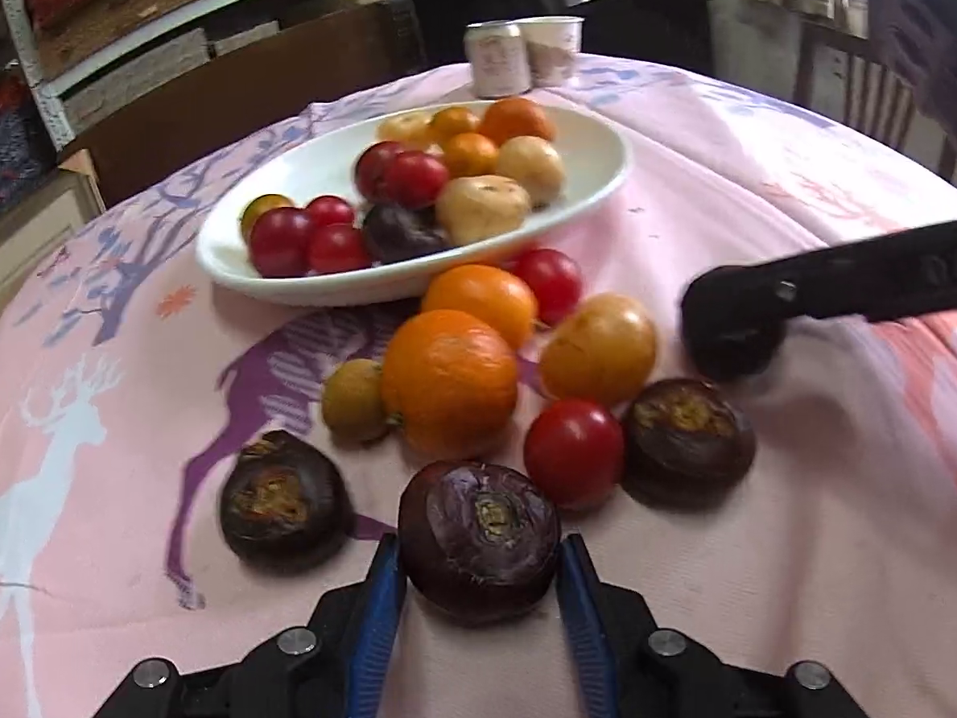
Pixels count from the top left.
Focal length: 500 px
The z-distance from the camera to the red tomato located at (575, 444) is 12.6 cm.
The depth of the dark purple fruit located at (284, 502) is 13.6 cm.
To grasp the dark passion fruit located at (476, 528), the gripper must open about 3.8 cm.
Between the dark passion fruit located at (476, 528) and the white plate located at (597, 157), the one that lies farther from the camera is the white plate.
